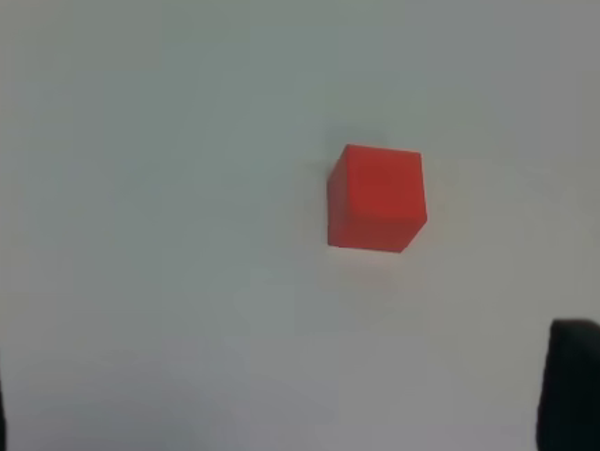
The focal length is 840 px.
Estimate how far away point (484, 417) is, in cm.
34.0
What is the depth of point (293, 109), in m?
0.42
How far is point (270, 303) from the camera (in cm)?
35.8
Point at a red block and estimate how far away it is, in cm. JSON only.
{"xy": [375, 184], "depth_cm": 36.2}
